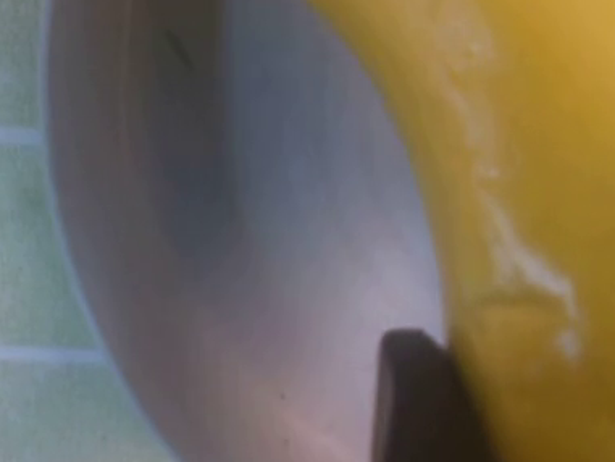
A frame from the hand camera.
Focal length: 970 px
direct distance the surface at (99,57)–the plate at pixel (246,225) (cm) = 4
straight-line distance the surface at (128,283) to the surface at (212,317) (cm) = 2
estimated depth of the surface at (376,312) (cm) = 17
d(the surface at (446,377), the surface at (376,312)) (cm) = 7
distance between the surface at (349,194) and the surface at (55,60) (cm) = 5
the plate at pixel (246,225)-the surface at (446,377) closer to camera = surface at (446,377)
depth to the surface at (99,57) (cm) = 15
